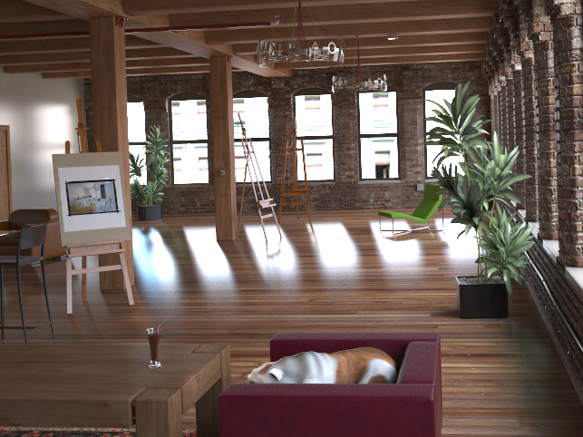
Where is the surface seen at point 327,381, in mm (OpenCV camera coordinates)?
(167, 730, 3683)

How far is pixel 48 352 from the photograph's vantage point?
4357 mm

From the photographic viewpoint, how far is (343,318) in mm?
7305

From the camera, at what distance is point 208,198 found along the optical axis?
18.7 m

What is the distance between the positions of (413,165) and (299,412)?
14798 mm

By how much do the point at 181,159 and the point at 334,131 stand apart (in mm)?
3653

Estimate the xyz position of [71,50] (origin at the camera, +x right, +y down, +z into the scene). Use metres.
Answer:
(-3.36, -2.58, 12.44)

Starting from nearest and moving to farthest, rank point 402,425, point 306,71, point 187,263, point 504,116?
point 402,425 < point 187,263 < point 504,116 < point 306,71

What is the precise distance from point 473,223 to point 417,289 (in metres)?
1.73

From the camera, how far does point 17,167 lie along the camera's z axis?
16.3m

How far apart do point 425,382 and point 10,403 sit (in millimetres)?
1761

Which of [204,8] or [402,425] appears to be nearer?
[402,425]

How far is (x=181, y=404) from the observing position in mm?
3614

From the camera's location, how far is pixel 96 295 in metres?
9.10

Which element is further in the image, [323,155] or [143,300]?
[323,155]

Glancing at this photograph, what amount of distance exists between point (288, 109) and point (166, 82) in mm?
2919

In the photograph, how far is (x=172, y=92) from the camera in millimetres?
18596

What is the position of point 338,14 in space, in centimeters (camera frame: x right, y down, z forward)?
(59, -257, 998)

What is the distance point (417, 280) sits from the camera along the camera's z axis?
29.7ft

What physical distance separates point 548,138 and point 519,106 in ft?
9.85

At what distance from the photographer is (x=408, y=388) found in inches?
128

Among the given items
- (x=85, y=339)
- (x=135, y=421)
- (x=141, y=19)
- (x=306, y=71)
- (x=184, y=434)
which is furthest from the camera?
(x=306, y=71)

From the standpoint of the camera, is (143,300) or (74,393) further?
(143,300)
